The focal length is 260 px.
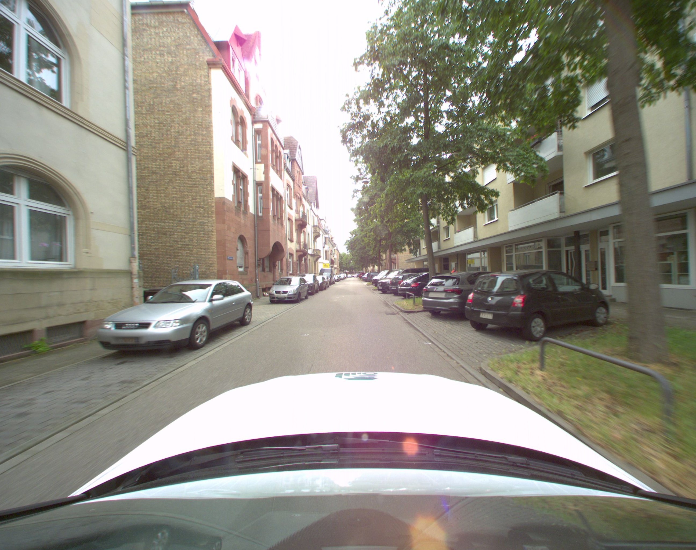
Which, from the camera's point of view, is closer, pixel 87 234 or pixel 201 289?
pixel 87 234

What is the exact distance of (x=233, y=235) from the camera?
46.8 ft

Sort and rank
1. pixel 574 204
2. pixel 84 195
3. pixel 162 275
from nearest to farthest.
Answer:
pixel 84 195 → pixel 574 204 → pixel 162 275

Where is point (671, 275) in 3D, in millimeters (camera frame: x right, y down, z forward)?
(10213, 59, 8358)

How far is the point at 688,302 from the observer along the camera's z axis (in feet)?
25.0

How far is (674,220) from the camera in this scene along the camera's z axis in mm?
8245

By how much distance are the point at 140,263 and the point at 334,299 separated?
9.89 meters

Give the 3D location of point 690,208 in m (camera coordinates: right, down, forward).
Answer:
(9.74, -1.84, 7.51)

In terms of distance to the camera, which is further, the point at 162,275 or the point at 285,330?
the point at 162,275

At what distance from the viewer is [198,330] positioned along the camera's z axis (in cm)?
552

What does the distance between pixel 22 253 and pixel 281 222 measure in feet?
51.4

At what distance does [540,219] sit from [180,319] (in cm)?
1524

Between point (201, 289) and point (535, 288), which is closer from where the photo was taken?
point (535, 288)

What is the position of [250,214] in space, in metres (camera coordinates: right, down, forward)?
(-6.57, -3.73, 16.72)

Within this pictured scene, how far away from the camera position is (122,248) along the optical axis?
292 inches

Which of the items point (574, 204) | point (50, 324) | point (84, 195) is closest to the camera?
point (50, 324)

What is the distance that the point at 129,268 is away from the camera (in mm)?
7598

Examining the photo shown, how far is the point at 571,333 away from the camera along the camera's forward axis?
220 inches

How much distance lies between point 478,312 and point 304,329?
4.47 meters

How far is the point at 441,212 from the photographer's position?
604 inches

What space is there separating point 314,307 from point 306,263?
2517 cm

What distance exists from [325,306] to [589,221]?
429 inches

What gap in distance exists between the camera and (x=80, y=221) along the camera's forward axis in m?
6.31
